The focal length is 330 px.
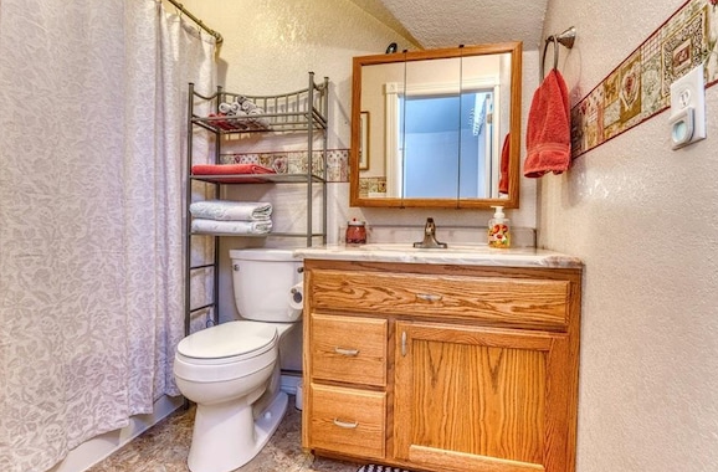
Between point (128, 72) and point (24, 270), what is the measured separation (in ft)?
2.82

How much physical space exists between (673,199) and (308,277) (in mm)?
999

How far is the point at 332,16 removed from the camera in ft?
5.70

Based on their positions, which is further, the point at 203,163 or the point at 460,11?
the point at 203,163

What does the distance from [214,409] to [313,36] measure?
1820 mm

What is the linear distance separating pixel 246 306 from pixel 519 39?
1803 millimetres

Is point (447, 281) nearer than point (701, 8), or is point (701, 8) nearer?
point (701, 8)

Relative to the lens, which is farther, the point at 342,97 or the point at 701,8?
the point at 342,97

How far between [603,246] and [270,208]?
140 centimetres

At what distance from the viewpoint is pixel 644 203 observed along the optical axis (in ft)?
2.17

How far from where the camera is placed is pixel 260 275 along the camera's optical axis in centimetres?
165

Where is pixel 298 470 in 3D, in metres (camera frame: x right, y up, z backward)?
(-0.23, -0.88, -1.28)

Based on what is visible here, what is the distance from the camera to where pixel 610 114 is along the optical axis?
0.82m

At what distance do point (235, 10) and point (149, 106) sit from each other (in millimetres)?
854

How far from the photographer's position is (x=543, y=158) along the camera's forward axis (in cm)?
107

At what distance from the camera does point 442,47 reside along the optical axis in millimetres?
1559

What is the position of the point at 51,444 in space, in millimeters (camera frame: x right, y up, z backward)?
(-1012, -684, -1133)

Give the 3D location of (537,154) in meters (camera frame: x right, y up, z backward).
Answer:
(0.60, 0.27, -1.10)

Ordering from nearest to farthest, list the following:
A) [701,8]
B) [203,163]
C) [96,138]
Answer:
1. [701,8]
2. [96,138]
3. [203,163]

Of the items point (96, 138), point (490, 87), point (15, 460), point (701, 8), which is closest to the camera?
point (701, 8)

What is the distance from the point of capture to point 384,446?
1.16 metres

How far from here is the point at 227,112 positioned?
1665 millimetres

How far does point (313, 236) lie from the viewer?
1767mm
